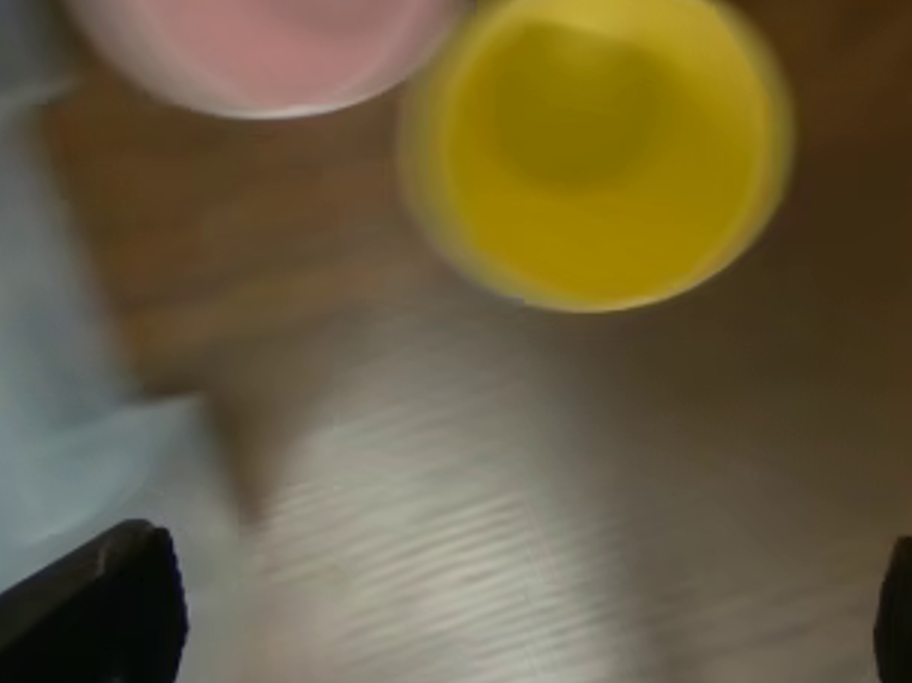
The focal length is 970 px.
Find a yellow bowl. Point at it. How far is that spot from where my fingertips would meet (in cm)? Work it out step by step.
Where the fingertips would meet: pixel (513, 610), depth ≈ 9.5 cm
Yellow bowl: pixel (594, 144), depth ≈ 28.5 cm
Ahead = object depth − fingertip depth = 28.5 − 9.5 = 19.0 cm
Right of the fingertips ≈ 2.3 cm
Down from the fingertips ≈ -6.7 cm
Straight-line distance = √(ahead² + right² + down²) = √(19.0² + 2.3² + (-6.7)²) = 20.3 cm
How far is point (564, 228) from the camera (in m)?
0.250
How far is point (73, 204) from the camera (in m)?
0.296
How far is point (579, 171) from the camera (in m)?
0.285
